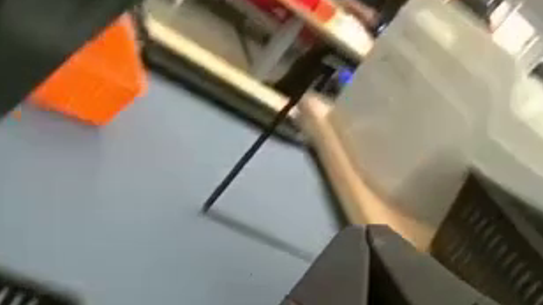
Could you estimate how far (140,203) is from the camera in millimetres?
468

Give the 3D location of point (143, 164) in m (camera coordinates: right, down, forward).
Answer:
(-0.113, 0.011, 0.515)

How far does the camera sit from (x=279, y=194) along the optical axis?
0.649 metres

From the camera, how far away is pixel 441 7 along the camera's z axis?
1.278ft

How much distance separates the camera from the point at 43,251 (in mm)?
363

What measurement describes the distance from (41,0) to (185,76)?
1.598 feet

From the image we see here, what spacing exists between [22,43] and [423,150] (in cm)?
24.5

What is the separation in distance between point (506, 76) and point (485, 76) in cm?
1.3

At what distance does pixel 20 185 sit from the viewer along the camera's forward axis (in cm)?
39.6

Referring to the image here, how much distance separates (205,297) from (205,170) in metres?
0.179

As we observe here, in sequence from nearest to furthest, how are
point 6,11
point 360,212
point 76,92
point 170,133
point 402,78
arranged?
point 6,11 < point 360,212 < point 402,78 < point 76,92 < point 170,133

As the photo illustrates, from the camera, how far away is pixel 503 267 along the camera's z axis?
307 mm

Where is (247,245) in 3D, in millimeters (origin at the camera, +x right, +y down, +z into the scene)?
(-21, 85, 521)

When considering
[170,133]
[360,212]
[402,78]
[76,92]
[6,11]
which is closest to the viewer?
[6,11]

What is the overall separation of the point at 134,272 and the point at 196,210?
12.0 centimetres

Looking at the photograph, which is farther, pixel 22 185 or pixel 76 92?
pixel 76 92

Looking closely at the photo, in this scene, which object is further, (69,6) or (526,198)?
(526,198)

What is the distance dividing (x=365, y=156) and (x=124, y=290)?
0.610 feet

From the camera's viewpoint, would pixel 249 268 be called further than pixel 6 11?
Yes

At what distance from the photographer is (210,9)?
12.828ft

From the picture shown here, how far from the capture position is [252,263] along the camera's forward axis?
50.4cm

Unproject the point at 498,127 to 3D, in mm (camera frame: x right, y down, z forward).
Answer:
(146, -16, 358)

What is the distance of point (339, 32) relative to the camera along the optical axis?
2.524m
